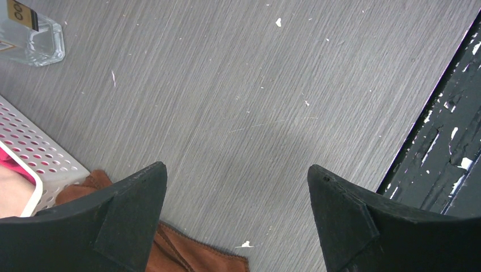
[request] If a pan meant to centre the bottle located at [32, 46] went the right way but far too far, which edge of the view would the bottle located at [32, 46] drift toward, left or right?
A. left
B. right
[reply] B. right
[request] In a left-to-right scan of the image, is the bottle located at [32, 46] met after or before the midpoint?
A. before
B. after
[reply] A. before
